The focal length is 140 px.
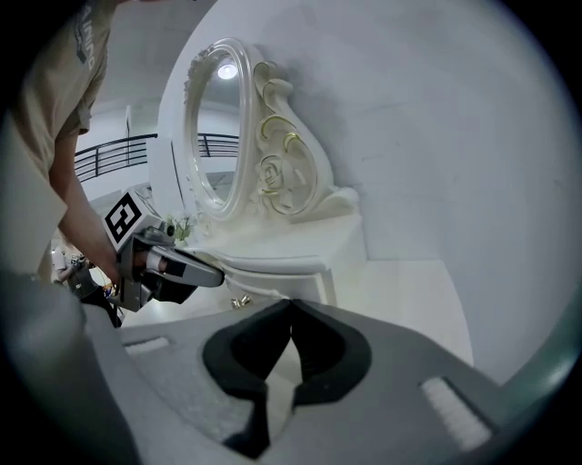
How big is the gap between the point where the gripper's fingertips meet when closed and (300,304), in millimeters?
18

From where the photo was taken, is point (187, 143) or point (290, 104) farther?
point (187, 143)

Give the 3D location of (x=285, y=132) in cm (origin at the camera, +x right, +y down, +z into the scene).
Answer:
(-1.3, -16.4, 20.0)

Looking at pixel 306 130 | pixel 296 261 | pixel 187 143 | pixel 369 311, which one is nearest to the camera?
pixel 296 261

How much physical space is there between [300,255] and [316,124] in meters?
0.218

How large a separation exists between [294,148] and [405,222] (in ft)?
0.659

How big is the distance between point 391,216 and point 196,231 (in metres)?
0.848

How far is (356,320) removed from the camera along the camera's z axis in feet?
0.222

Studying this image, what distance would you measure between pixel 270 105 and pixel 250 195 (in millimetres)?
195

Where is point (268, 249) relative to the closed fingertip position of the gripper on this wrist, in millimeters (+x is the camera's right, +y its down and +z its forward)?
(-19, -33, 38)

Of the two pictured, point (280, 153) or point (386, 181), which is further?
point (280, 153)

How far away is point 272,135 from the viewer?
0.709 feet

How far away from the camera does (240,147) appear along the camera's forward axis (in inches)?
10.34

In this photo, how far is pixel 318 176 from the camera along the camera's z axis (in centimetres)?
19.2

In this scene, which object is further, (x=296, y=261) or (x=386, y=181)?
(x=386, y=181)

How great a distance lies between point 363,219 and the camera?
0.667 feet

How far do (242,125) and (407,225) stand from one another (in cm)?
35.5

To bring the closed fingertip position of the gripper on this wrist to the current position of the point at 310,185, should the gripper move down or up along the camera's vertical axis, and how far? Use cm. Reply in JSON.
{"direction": "up", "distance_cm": 12.3}

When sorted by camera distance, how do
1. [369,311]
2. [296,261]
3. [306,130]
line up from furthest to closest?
[306,130]
[369,311]
[296,261]

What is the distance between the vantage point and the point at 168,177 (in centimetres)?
95.6

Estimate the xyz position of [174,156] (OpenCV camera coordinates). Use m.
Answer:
(-1.131, -0.707, 0.970)

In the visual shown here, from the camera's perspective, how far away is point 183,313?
20.6cm

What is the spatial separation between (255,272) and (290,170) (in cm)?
16.9

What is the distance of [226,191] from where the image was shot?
0.461 meters

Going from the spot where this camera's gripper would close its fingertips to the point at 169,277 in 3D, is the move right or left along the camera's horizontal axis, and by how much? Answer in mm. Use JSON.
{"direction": "left", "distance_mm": 153}

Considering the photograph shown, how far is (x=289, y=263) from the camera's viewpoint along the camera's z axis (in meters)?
0.109

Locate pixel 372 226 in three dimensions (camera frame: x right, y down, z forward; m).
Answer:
(0.126, -0.006, 0.199)
